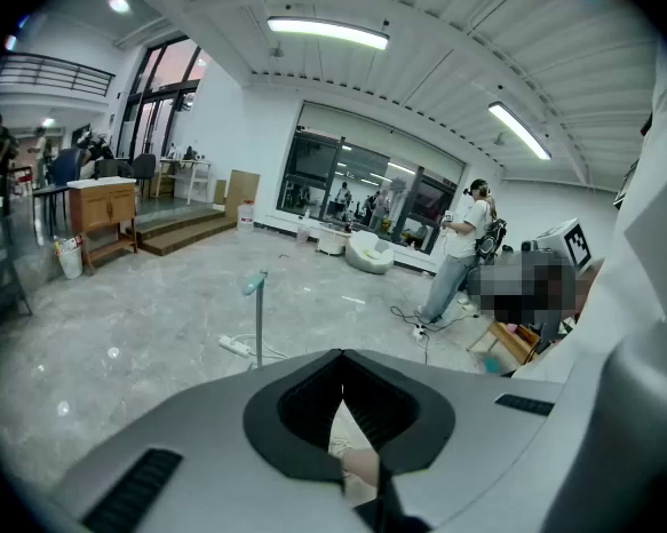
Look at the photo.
please estimate depth for the dustpan handle at (259, 317)
Tell me briefly.
From where the picture was taken, the dustpan handle at (259, 317) is about 0.47 metres away.
Are the camera and the surface at (340, 222) separated by more than 1 metre? Answer yes or no.
Yes
Work out how far the surface at (279, 249) is from the camera's viewpoint. Tell me briefly.
The surface at (279, 249) has a depth from the camera of 2.42 metres.
How far does the camera sit from the surface at (414, 151)? Tell me briefly.
The depth of the surface at (414, 151) is 2.82 metres.
